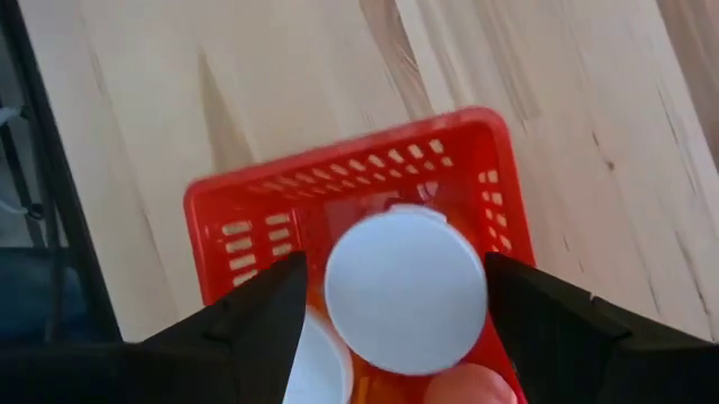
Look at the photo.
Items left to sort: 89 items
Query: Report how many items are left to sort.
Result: 89 items
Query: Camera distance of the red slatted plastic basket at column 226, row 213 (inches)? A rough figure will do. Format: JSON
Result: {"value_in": 6}
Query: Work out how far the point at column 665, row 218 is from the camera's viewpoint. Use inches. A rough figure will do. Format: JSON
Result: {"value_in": 5}
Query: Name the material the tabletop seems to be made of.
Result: Light-coloured wood
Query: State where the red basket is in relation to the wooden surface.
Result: The red basket is on the wooden surface.
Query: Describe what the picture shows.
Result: Two dark gripper fingers reach around a round white-topped object in a red slotted basket on a light wooden surface, with other items beside it.
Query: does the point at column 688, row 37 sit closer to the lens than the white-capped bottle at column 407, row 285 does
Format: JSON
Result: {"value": false}
